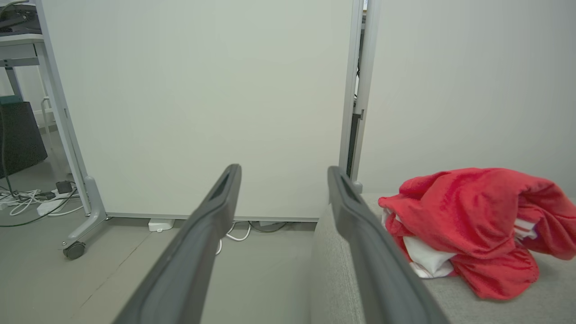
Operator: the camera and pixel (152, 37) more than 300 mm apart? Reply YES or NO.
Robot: YES
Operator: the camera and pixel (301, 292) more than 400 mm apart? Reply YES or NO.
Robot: YES
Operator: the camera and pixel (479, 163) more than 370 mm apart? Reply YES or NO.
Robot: YES
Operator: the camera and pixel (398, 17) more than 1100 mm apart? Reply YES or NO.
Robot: NO
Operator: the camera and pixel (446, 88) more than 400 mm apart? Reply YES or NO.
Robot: YES
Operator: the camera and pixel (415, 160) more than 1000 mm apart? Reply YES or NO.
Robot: NO
